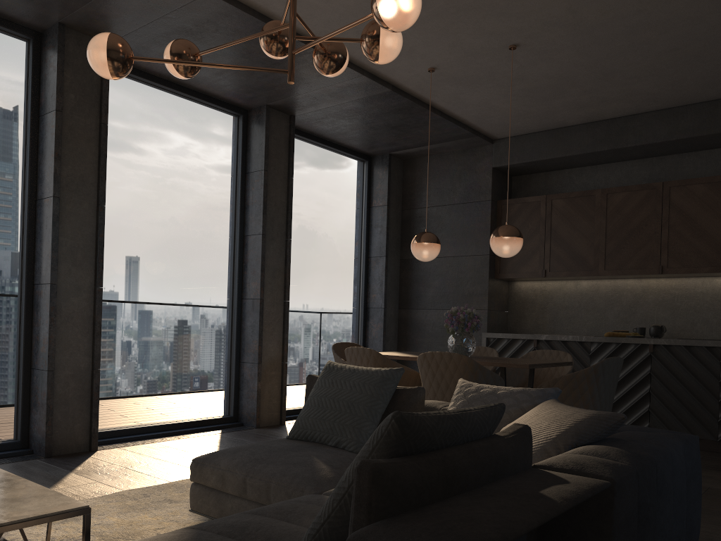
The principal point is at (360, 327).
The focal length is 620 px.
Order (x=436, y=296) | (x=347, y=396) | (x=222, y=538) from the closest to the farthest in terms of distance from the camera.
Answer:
(x=222, y=538) → (x=347, y=396) → (x=436, y=296)

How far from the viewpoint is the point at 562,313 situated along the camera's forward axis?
6.75m

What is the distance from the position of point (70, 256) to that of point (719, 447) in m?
5.41

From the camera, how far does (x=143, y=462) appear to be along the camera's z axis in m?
4.25

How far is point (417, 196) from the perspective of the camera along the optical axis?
7.39 meters

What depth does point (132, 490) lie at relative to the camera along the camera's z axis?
3459mm

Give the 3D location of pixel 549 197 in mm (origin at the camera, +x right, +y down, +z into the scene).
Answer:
(1976, -1357, 6498)

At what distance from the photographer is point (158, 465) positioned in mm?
4185

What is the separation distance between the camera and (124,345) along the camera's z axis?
504cm

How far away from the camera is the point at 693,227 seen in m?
5.64

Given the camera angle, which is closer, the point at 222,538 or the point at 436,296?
the point at 222,538

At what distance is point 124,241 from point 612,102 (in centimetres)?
441

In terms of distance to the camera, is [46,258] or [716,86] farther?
[716,86]

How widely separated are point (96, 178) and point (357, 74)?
2182mm

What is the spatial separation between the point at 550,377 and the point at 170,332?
10.6ft

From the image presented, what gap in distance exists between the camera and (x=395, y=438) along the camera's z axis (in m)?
1.43

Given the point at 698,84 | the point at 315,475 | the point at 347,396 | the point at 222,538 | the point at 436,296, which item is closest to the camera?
the point at 222,538

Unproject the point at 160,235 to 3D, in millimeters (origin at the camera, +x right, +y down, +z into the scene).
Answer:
(-1700, -779, 5276)

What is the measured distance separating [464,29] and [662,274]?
118 inches

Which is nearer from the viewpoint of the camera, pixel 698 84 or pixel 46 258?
pixel 46 258

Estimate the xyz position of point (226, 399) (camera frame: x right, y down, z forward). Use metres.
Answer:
(-1.27, 0.68, 5.87)

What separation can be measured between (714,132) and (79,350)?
5521 millimetres

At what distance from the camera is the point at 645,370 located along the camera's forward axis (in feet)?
18.6
